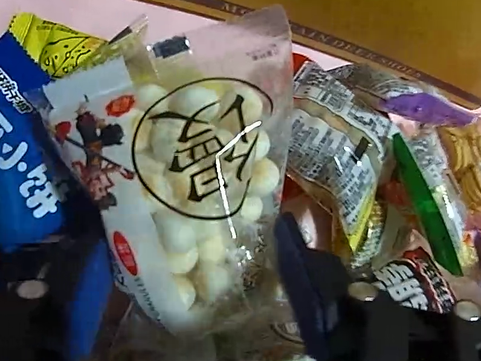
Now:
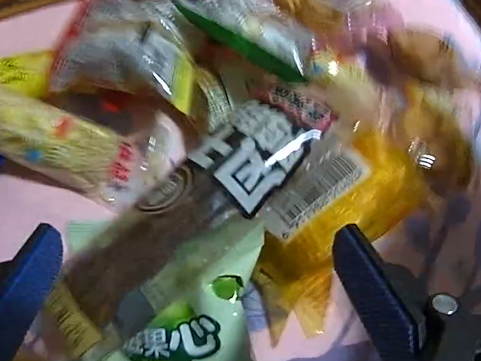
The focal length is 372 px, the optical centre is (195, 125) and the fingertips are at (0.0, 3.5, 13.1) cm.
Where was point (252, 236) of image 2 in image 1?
out of view
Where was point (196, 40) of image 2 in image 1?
[386, 170]
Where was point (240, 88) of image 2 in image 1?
[392, 235]
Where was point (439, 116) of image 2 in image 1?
out of view
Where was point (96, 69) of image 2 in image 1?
[297, 160]
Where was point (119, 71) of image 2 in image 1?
[316, 173]
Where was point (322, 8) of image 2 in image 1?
out of view
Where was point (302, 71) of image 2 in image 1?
[461, 261]
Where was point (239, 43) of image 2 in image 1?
[426, 203]
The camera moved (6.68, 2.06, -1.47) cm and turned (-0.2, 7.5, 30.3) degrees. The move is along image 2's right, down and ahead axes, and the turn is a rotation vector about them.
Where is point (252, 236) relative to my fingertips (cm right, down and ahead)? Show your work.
Match in image 1: out of view, so can't triangulate
Estimated depth ≈ 14.6 cm
Right of the camera ≈ 2.4 cm
Down from the camera ≈ 4.5 cm
Offset = (right, down, depth) - fingertips = (2.4, 4.5, 14.6) - (0.0, 3.5, 13.1) = (2.4, 1.0, 1.5) cm
Is that point where the fingertips would close? maybe
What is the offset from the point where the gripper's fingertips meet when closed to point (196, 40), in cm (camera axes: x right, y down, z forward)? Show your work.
Match in image 1: (386, 170)
Lens distortion: too large to triangulate
Estimated depth ≈ 17.8 cm
Right of the camera = (x - centre x) · depth / focal length = (196 - 195) · 17.8 / 372 = 0.0 cm
Down from the camera = (y - centre y) · depth / focal length = (40 - 125) · 17.8 / 372 = -4.1 cm
Offset = (right, down, depth) - fingertips = (0.0, -4.1, 17.8) - (0.0, 3.5, 13.1) = (0.0, -7.6, 4.7) cm
Is that point where the fingertips would close? no
